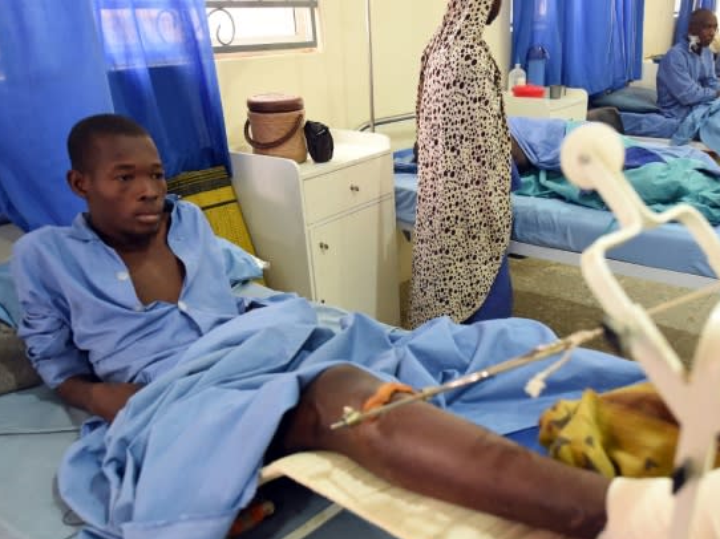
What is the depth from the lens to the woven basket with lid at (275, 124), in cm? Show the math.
Opposite edges: (279, 94), (279, 157)
Real size across the line of sight ≈ 22.3 cm
Size in pixels = 157 - 94 = 63 px
Focal length ≈ 660 px
Distance = focal length · real size / size in pixels = 660 · 22.3 / 63 = 233.6 cm
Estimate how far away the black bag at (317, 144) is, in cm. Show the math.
Opposite edges: (314, 121), (323, 163)
Real size across the line of sight ≈ 15.3 cm
Size in pixels = √((323 - 314)² + (163 - 121)²) = 43 px
Distance = focal length · real size / size in pixels = 660 · 15.3 / 43 = 234.8 cm
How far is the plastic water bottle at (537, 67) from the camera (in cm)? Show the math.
Opposite edges: (537, 44), (536, 85)
Real size across the line of sight ≈ 25.5 cm
Size in pixels = √((537 - 536)² + (85 - 44)²) = 41 px
Distance = focal length · real size / size in pixels = 660 · 25.5 / 41 = 410.5 cm
